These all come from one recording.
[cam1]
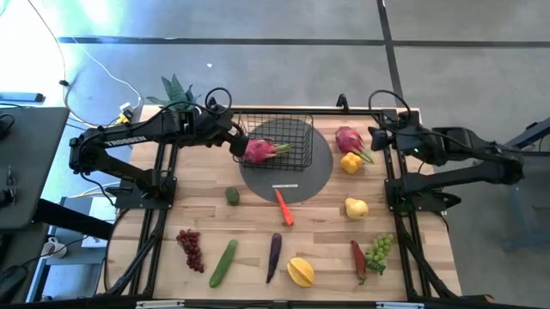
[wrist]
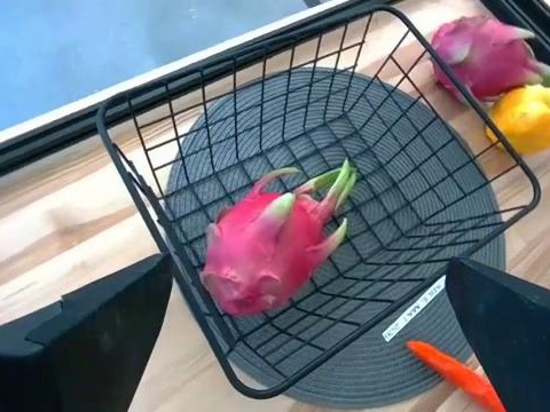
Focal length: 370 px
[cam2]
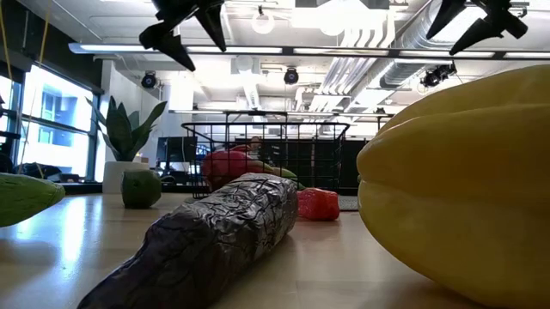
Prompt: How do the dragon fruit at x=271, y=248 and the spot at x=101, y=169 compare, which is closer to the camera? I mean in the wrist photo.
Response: dragon fruit at x=271, y=248

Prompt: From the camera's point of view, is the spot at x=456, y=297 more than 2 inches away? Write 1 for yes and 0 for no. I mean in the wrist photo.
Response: 1

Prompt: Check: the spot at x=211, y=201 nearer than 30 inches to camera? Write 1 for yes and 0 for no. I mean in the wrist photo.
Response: 1

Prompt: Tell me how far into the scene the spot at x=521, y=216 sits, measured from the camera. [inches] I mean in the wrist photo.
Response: 11.5

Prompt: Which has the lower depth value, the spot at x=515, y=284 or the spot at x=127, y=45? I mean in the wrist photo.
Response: spot at x=515, y=284

